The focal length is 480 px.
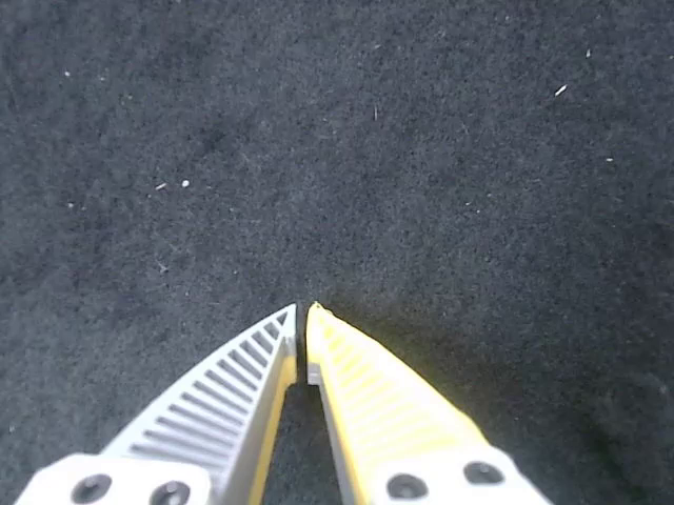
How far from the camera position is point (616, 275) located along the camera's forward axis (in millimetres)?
133

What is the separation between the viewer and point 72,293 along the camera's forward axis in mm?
137

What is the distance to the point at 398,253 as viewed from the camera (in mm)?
136

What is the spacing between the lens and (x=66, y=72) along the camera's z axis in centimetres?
14.6

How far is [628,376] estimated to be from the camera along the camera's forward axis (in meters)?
0.129

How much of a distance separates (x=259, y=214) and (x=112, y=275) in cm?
4.5

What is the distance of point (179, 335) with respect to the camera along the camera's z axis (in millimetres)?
135

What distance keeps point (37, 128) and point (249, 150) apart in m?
0.064

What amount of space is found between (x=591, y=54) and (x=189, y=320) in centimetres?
14.0

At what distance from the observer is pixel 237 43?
0.477 ft

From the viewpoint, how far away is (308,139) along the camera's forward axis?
141 mm

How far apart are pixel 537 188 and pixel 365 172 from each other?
0.160 ft

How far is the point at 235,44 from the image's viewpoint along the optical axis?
14.5cm

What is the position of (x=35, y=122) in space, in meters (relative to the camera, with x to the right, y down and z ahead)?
(-0.087, -0.037, 0.144)

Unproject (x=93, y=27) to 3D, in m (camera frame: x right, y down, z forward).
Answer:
(-0.071, -0.067, 0.148)

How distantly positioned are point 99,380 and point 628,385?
14.4 centimetres

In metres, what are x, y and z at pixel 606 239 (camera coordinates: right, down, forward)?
(0.078, -0.002, 0.134)

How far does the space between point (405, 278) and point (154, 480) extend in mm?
85

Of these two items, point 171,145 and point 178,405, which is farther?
point 171,145

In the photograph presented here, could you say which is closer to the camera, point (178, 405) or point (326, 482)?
point (178, 405)

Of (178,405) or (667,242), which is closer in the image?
(178,405)
